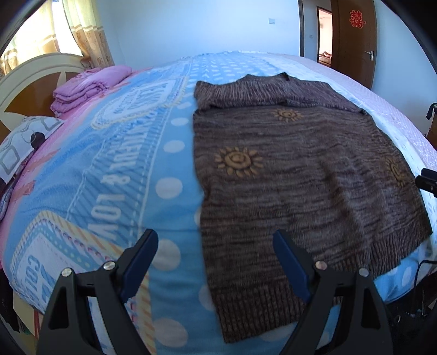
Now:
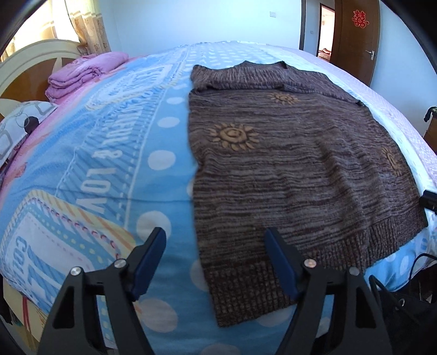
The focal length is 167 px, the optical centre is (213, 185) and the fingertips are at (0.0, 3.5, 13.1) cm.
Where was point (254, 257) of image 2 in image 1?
[257, 282]
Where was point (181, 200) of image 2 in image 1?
[189, 229]
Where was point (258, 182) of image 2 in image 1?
[262, 209]
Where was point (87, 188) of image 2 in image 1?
[97, 214]
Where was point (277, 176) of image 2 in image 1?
[280, 202]
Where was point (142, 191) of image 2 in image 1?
[152, 219]
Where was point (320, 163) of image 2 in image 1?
[323, 185]
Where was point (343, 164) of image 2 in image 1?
[346, 184]
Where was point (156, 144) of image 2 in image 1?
[163, 170]
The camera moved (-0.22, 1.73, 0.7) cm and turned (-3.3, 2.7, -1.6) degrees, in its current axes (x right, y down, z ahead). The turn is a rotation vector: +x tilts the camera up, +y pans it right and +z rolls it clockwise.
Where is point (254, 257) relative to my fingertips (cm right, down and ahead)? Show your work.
Match in image 1: (257, 282)
Lens distortion: too large to triangulate
Depth by eye ≈ 10.9 cm
Right of the camera ≈ 2.9 cm
Down from the camera ≈ 5.1 cm
Offset = (right, down, depth) - fingertips = (2.9, 5.1, 10.9) - (0.0, 3.5, 13.1) = (2.9, 1.6, -2.2) cm
Between the fingers? maybe
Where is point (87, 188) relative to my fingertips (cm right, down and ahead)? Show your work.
Match in image 1: (97, 214)
Lens distortion: too large to triangulate
Depth by eye ≈ 14.7 cm
Right of the camera ≈ -14.0 cm
Down from the camera ≈ 0.3 cm
Offset = (right, down, depth) - fingertips = (-14.0, 0.3, 14.7) - (0.0, 3.5, 13.1) = (-14.0, -3.2, 1.6) cm
Between the fingers? no
